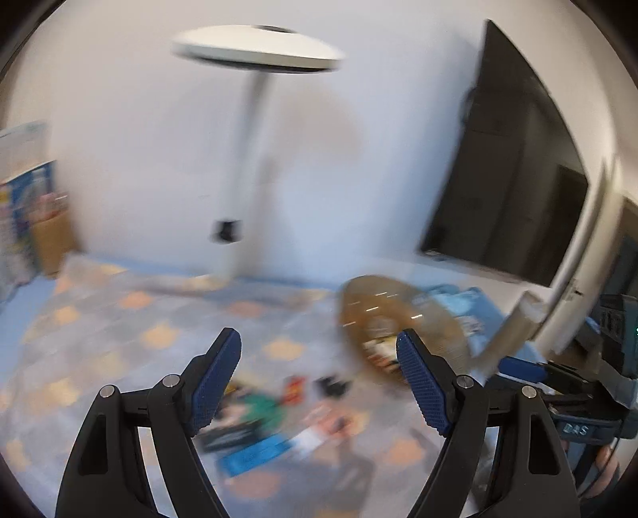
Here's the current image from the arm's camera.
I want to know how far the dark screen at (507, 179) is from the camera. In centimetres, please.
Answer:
38.7
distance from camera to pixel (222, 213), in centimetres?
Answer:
33.8
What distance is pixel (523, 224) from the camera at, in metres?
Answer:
0.462
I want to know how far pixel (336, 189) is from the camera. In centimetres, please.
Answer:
43.6
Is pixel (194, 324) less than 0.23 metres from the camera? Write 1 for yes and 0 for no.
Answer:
0
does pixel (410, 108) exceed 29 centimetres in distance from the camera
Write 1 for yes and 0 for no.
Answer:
1
